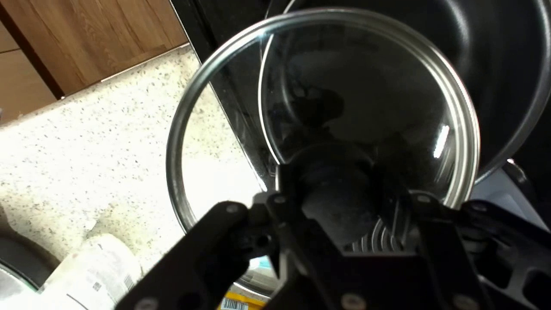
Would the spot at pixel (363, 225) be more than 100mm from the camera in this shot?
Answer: Yes
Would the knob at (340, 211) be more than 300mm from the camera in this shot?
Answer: No
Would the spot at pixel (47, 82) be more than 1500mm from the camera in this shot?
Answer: No
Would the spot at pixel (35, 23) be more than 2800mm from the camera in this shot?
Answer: No
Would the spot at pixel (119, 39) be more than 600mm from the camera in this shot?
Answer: Yes
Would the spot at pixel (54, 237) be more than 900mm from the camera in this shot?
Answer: No
